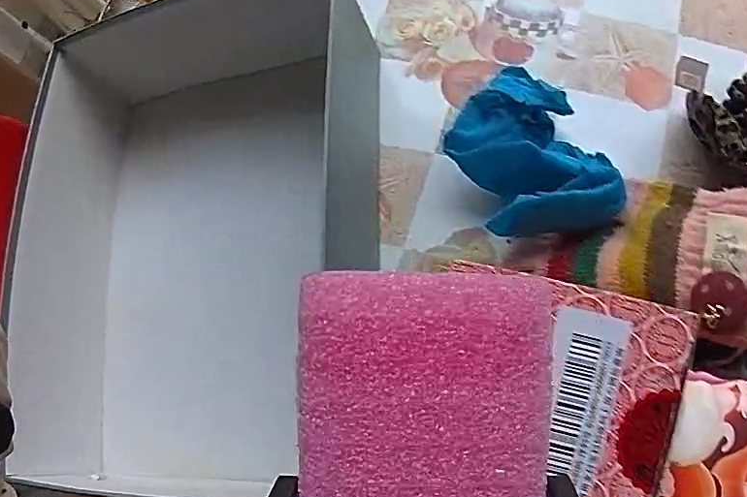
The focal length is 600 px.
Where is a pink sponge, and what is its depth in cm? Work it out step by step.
Location: (425, 376)
Edge pixels: (300, 455), (546, 455)
Size in pixels = 546 − 300 = 246 px
Actual size ≈ 4.4 cm
Distance from the camera = focal length × actual size / size in pixels = 600 × 4.4 / 246 = 10.7 cm
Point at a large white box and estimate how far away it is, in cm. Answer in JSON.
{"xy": [204, 136], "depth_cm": 38.2}
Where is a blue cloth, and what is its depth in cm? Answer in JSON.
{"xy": [587, 192], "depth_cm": 26.9}
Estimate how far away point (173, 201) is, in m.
0.38
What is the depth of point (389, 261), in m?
0.34
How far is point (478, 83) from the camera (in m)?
0.35
